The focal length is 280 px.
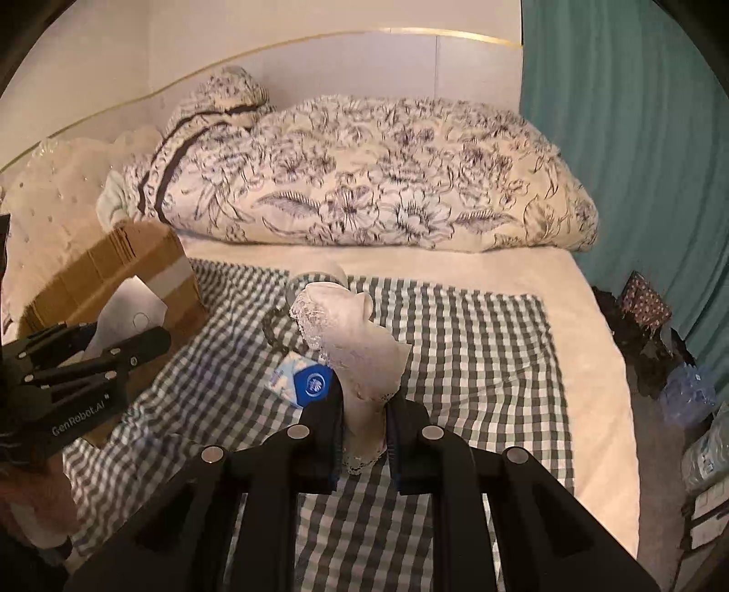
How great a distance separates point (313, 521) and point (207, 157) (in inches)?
25.80

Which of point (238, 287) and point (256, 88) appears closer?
point (238, 287)

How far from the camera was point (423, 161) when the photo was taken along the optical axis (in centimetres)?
48.1

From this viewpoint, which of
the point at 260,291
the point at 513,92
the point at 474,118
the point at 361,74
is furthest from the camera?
the point at 361,74

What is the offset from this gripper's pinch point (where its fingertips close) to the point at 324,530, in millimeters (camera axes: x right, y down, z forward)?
(-35, 151, 49)

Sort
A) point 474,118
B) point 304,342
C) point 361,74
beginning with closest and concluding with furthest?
point 304,342 < point 474,118 < point 361,74

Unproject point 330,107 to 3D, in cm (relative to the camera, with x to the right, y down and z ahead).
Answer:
(-8.6, -50.7, 58.5)

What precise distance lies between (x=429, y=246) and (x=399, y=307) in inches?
6.96

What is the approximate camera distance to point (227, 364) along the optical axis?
0.318m

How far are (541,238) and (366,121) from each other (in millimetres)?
477

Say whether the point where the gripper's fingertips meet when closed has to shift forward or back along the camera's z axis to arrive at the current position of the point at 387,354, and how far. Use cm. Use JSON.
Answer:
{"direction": "back", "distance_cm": 2.7}

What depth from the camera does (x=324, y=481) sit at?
0.062 meters

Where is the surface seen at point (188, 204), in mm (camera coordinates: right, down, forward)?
(-372, -215, 483)

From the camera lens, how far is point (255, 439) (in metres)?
0.245

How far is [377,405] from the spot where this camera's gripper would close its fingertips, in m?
0.026

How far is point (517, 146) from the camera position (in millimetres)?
467

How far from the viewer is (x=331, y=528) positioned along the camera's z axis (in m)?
0.179

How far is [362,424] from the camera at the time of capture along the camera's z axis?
0.106 metres

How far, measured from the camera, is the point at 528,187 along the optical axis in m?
0.442

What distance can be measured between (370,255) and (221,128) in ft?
1.725

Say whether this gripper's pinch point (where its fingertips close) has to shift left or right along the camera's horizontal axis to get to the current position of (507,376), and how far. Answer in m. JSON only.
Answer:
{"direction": "right", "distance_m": 0.155}

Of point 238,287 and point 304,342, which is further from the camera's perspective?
point 238,287

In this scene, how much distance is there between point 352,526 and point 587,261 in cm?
154.9

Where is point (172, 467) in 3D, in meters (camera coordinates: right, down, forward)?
(-0.201, 0.170, 0.208)

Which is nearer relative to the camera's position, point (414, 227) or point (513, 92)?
point (414, 227)

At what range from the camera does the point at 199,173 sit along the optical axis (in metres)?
0.476

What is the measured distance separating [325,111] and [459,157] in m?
0.362
